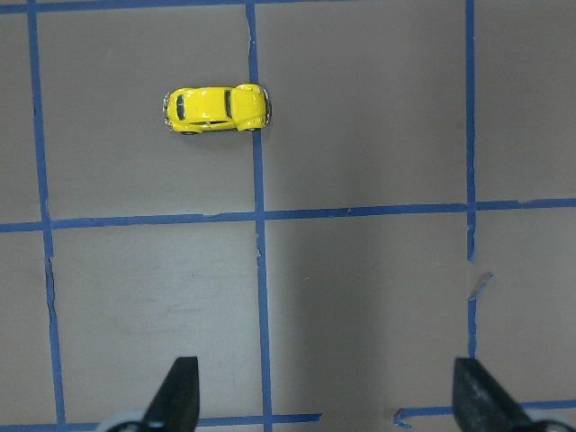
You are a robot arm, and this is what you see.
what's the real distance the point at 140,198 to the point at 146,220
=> About 2.6 cm apart.
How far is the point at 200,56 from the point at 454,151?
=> It's about 30.4 cm.
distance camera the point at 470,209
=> Estimated at 47.7 cm.
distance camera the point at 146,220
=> Approximately 47.5 cm.
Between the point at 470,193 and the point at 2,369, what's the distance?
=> My estimate is 57.8 cm.
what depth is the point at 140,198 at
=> Roughly 47.3 cm from the viewpoint.
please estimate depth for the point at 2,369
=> About 48.4 cm.
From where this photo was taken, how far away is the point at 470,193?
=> 47.6 cm or so.
